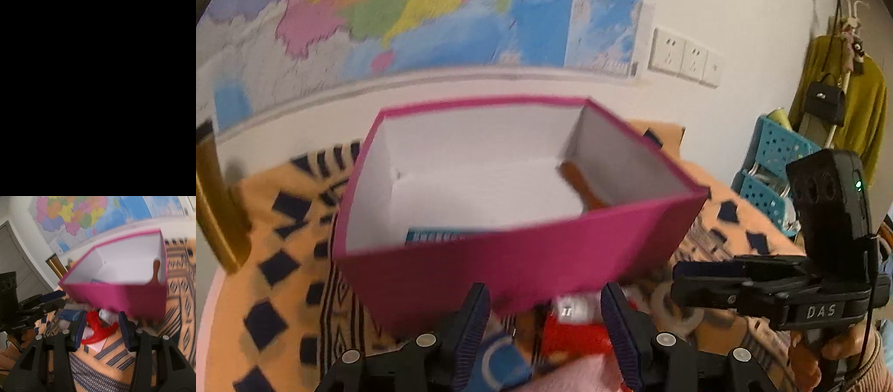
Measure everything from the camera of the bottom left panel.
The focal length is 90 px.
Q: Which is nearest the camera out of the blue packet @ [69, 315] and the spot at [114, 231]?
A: blue packet @ [69, 315]
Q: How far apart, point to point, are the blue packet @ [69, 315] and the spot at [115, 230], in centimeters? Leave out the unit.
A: 36.9
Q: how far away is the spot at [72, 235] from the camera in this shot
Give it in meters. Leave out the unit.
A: 0.451
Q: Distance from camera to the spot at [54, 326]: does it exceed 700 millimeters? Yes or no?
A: No
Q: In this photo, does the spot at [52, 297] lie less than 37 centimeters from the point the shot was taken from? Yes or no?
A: Yes
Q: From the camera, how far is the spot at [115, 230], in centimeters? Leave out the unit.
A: 31.8
